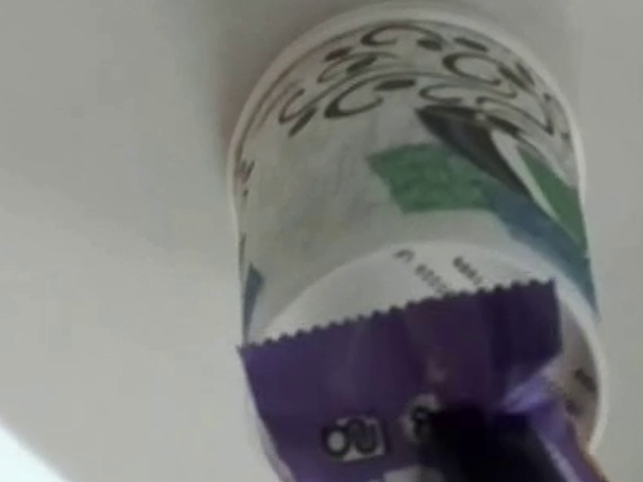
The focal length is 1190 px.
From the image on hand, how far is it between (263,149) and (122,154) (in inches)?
2.48

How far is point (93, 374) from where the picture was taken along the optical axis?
33.9 centimetres

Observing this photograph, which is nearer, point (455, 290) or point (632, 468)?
point (455, 290)

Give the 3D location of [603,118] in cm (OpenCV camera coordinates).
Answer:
(7.0, -3.0, 30.7)

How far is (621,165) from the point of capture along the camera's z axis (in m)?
0.312

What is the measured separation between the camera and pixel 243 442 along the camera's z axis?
1.136 feet

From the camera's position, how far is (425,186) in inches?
7.94

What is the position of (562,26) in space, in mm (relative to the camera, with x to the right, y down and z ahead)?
(58, -51, 299)

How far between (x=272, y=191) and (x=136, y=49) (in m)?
0.088

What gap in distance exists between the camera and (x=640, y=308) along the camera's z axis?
1.069ft

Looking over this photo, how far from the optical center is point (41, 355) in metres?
0.338

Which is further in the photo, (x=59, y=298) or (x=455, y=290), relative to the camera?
(x=59, y=298)

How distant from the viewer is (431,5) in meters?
0.296

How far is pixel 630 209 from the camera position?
0.316 m

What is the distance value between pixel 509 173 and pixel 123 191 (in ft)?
0.438

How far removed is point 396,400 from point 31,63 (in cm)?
17.8

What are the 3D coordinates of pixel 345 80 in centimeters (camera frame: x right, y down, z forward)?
(0.5, -3.4, 26.0)

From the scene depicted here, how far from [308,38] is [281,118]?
0.120 feet

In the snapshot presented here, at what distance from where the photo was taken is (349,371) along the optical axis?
0.549 ft

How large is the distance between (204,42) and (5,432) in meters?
0.133
